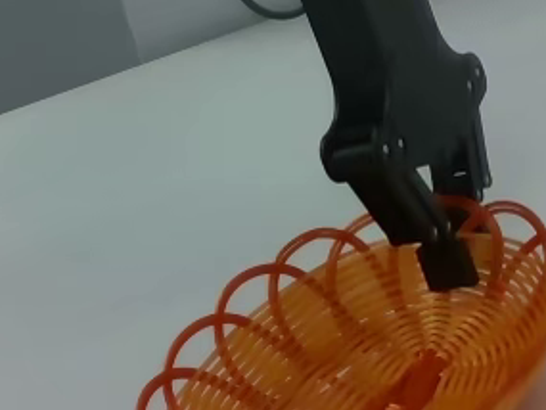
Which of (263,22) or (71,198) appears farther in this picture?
(263,22)

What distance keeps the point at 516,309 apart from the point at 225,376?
10.8 cm

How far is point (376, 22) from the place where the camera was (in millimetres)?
375

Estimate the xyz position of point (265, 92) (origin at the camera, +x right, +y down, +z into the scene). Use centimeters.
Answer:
(-0.5, -7.1, 73.2)

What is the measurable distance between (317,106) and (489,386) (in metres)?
0.33

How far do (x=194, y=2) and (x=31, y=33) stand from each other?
1.142 feet

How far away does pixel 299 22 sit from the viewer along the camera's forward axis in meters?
0.84

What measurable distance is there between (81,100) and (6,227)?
18.4 centimetres

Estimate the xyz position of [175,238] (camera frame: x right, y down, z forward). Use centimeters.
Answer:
(-5.0, 1.7, 58.7)

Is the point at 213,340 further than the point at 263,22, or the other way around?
the point at 263,22

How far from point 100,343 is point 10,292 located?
0.09 metres

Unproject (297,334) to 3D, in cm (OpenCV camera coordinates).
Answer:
(0.9, 4.9, 44.1)

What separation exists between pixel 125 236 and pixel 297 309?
0.18 meters

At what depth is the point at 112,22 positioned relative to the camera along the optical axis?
1158mm

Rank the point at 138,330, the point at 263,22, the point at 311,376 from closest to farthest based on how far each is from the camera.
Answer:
the point at 311,376 → the point at 138,330 → the point at 263,22

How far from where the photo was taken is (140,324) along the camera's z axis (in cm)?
52.2

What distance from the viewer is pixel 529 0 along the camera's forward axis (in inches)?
29.58

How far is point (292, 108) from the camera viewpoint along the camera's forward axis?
698 millimetres

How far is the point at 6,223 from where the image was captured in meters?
0.66

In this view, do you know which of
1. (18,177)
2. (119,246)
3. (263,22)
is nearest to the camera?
(119,246)

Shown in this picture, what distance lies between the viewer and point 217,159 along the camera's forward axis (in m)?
0.66

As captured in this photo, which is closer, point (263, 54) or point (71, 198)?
point (71, 198)

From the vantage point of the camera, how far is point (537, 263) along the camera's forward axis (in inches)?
16.65
